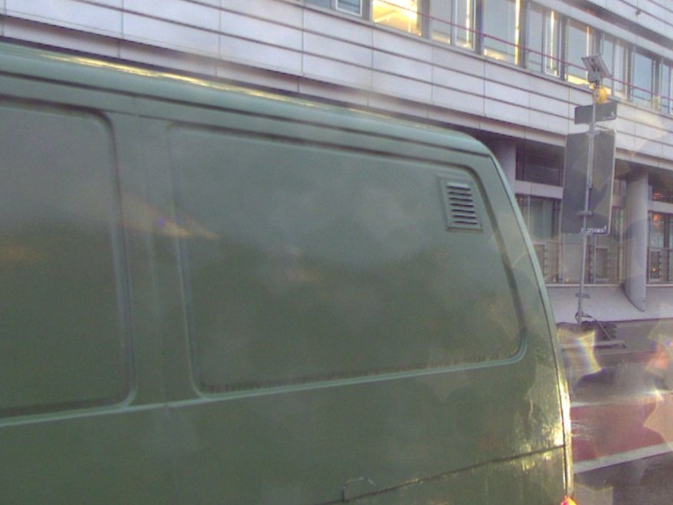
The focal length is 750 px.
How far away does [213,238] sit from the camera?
156 centimetres

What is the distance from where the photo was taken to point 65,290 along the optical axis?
1.37 m

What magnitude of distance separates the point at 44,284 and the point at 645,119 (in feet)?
67.2

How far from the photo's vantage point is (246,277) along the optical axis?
1384mm

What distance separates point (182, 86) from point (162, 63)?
0.23 ft

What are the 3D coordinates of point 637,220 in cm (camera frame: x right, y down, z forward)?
(848, -89, 2048)

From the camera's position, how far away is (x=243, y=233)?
4.72 feet

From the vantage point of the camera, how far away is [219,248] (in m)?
1.37

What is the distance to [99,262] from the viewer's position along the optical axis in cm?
127

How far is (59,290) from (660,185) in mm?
23791

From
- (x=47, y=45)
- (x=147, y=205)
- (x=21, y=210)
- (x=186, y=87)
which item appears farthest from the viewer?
(x=186, y=87)

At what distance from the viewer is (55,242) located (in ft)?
4.13

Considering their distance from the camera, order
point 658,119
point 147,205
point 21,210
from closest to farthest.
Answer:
point 21,210
point 147,205
point 658,119

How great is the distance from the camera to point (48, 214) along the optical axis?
49.4 inches

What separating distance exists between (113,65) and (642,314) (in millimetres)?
20651

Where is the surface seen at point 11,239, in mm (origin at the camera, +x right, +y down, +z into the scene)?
(-495, -17, 1225)

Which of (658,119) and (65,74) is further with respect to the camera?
(658,119)

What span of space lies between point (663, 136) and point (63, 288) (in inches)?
839

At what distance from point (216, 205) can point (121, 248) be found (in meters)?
0.19

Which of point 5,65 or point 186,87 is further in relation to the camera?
point 186,87

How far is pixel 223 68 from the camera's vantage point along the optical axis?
1586 millimetres

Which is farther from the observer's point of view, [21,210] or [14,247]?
[14,247]

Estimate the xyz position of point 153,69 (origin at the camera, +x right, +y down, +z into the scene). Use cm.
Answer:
(-35, -35, 155)
